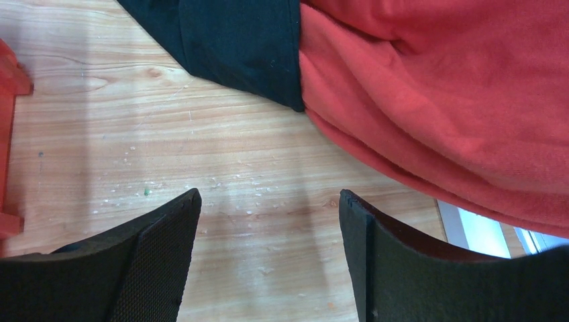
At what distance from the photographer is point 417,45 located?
0.234 meters

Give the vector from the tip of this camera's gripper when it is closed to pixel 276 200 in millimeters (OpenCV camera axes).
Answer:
(2, 8, 44)

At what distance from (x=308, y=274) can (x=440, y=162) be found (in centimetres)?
10.5

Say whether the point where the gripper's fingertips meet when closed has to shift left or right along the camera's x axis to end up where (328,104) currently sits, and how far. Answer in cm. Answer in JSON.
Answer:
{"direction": "right", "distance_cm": 3.2}

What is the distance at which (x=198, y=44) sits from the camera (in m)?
0.185

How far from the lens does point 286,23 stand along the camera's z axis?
0.159 metres

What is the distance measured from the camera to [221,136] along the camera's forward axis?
201 millimetres

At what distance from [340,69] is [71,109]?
173 millimetres

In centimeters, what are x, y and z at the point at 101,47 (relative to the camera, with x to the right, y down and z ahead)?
(-13.1, -8.1, 20.7)

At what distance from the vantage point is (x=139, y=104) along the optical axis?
197 millimetres

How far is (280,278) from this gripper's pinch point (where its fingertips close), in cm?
6.0

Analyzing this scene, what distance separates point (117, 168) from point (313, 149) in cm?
13.1

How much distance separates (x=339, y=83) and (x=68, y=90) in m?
0.178

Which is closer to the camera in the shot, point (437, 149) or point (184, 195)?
point (437, 149)

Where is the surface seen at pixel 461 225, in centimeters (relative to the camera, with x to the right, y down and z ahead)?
(12.3, 4.5, 19.5)

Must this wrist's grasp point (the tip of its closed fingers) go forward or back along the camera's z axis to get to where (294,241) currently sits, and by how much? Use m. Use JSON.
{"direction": "forward", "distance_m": 0.037}

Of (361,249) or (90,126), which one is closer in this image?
(361,249)

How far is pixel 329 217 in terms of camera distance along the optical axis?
0.196 m

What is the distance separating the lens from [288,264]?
0.180 meters

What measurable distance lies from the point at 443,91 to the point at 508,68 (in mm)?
36

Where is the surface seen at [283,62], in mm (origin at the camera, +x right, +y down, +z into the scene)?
(1, -57, 170)

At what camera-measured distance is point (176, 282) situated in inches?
4.45

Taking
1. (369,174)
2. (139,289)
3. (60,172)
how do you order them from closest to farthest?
(139,289)
(60,172)
(369,174)

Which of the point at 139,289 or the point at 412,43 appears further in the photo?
the point at 412,43

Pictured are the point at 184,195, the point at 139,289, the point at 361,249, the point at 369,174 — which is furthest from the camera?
the point at 369,174

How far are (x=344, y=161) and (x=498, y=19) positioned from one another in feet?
0.428

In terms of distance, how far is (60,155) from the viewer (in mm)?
175
